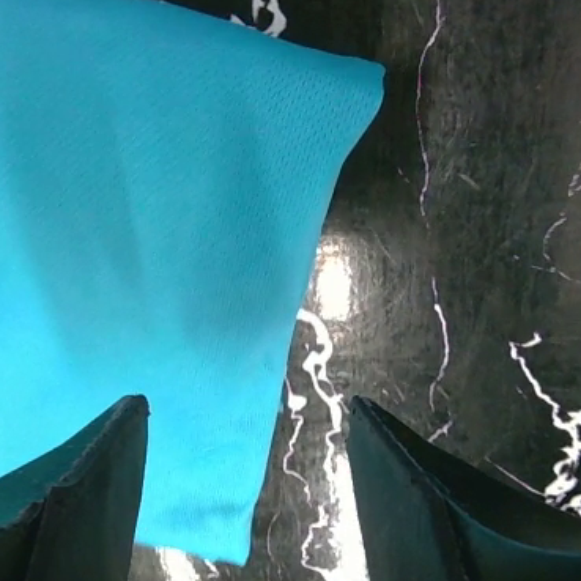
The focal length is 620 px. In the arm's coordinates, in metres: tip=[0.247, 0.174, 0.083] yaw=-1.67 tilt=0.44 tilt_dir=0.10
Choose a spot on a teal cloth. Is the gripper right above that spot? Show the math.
Teal cloth: at (37, 188)
Where the gripper would land: (257, 347)
Offset right in the picture: about -0.056 m
Offset up in the picture: about 0.048 m
Picture right, in the arm's axes = (cos(yaw), sin(yaw)) = (cos(-1.67), sin(-1.67)) = (-0.099, -0.995)
Picture up, in the arm's axes = (-sin(yaw), cos(yaw)) = (0.995, -0.099)
Move = offset right * picture right + offset up * picture up = -0.056 * (-0.099, -0.995) + 0.048 * (0.995, -0.099) = (0.053, 0.051) m
Goal = tip + move = (0.247, 0.174) + (0.053, 0.051) = (0.300, 0.225) m
Distance to move = sqrt(0.053^2 + 0.051^2) = 0.074 m
Lined up (within 0.02 m)? 0.074 >= 0.02, so no
